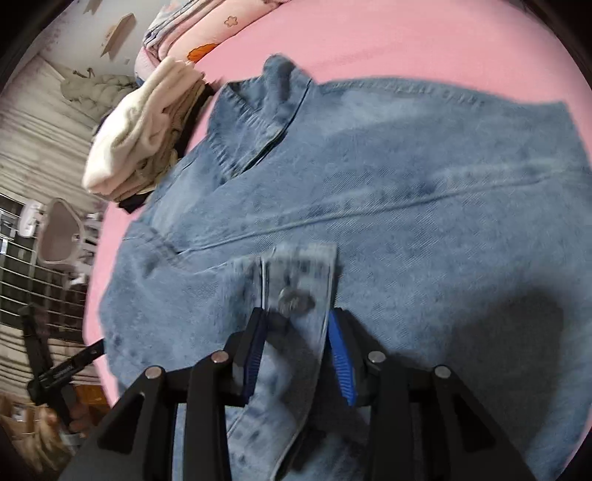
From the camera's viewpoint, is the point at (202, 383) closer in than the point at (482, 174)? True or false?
true
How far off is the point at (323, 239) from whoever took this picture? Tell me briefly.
Approximately 13.7 cm.
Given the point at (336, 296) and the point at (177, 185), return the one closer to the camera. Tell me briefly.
I'd say the point at (336, 296).
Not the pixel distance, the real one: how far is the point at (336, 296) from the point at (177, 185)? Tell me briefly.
That's roughly 29.8 cm.
